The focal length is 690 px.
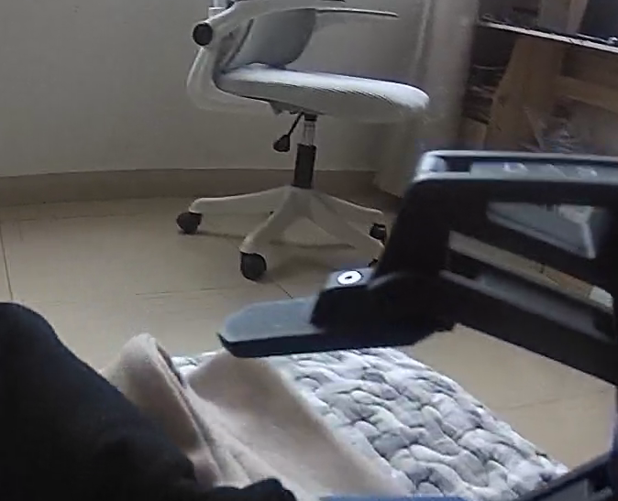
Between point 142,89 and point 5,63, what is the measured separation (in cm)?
42.4

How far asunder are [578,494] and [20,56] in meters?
1.976

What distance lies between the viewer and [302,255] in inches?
69.72

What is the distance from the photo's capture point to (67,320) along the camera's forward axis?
1.293 meters

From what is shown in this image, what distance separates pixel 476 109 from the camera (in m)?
2.232

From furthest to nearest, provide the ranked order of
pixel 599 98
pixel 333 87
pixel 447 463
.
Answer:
pixel 599 98, pixel 333 87, pixel 447 463

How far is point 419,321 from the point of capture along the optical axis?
0.153m

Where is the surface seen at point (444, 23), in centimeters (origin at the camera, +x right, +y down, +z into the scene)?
(44.2, -75.2, 212.4)

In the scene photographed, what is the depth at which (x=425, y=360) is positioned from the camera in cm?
132.0

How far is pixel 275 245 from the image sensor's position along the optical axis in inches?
70.68

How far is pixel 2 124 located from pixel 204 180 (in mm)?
671

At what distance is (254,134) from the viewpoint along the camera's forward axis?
2238 mm

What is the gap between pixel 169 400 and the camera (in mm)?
195

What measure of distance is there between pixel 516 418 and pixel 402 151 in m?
1.302

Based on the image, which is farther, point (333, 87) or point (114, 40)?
point (114, 40)

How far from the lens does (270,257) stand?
1722 mm

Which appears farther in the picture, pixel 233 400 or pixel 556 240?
pixel 233 400

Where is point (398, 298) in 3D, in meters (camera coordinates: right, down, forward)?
(0.020, 0.010, 0.152)

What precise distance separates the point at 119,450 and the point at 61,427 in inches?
0.73

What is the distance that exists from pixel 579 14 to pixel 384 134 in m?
0.855

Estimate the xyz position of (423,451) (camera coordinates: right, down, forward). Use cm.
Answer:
(5.7, 9.6, 32.0)

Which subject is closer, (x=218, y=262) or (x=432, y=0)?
(x=218, y=262)

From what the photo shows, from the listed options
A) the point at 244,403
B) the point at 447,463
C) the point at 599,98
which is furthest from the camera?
the point at 599,98
